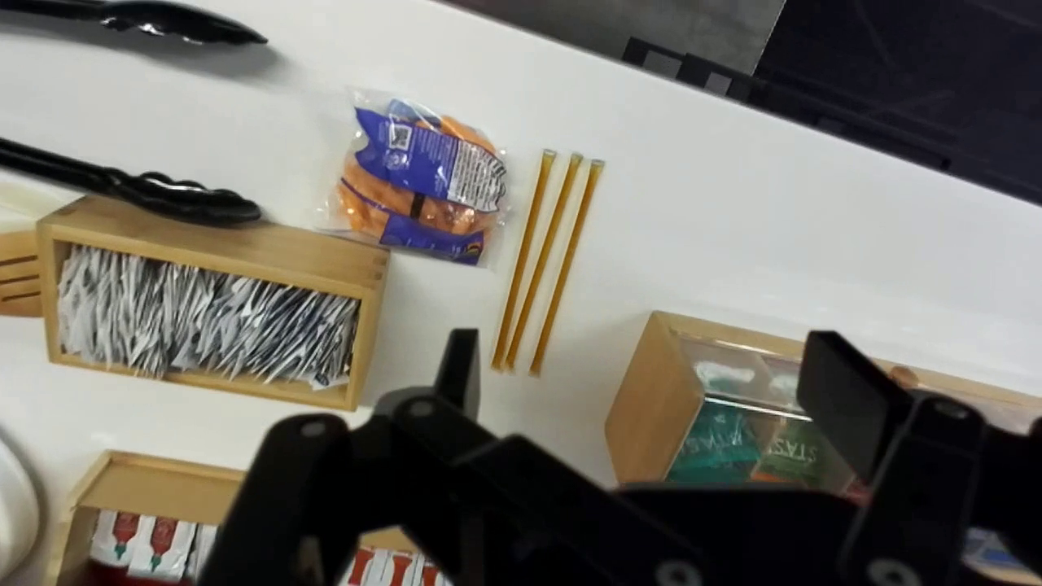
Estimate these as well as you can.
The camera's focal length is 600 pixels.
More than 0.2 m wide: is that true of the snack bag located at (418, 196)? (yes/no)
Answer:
no
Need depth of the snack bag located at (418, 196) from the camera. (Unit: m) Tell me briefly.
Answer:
0.348 m.
